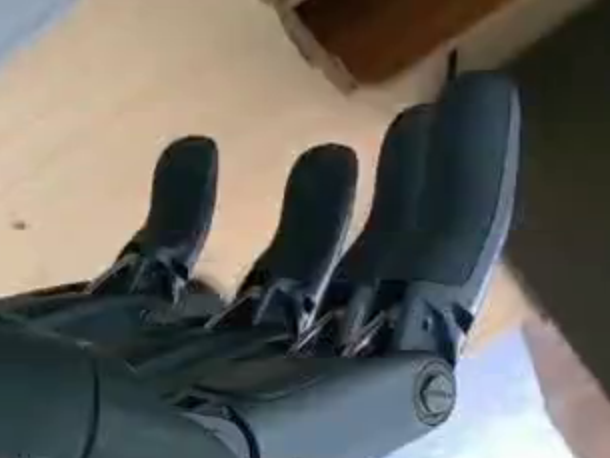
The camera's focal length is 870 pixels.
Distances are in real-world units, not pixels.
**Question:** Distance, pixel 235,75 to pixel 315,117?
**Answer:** around 5.3 centimeters

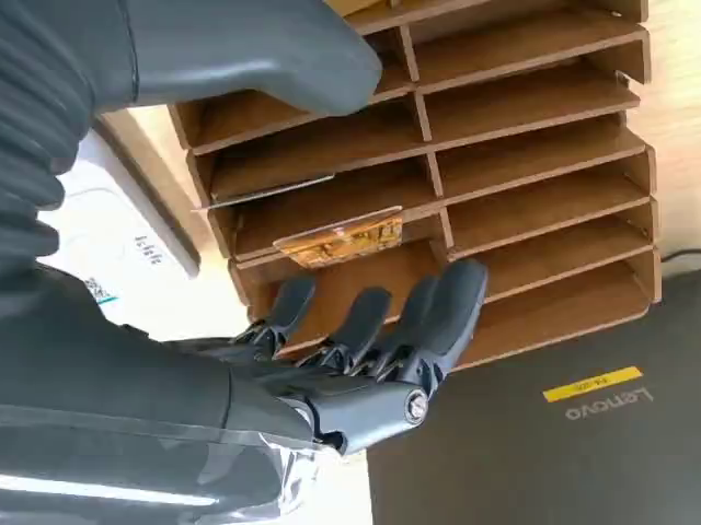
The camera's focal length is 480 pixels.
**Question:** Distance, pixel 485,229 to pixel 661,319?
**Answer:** around 26.3 centimeters

